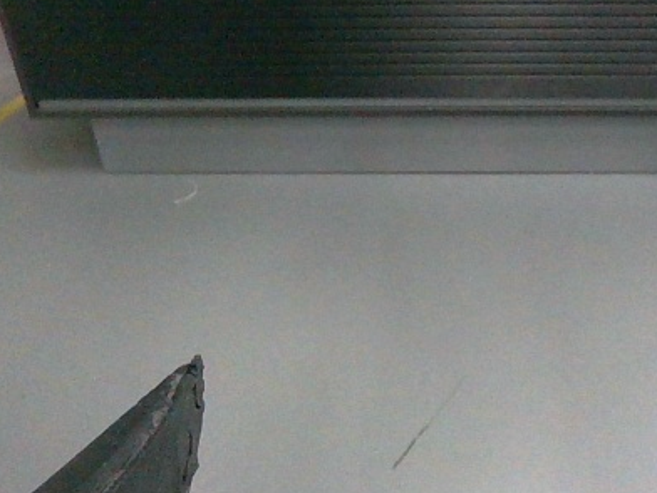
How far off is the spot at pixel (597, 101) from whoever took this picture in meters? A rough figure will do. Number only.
1.3
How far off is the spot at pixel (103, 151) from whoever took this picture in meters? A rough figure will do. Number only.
1.6
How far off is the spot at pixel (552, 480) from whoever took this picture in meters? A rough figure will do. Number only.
0.8
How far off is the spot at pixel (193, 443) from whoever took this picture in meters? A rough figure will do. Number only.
0.1
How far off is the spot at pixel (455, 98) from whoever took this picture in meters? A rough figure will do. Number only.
1.3
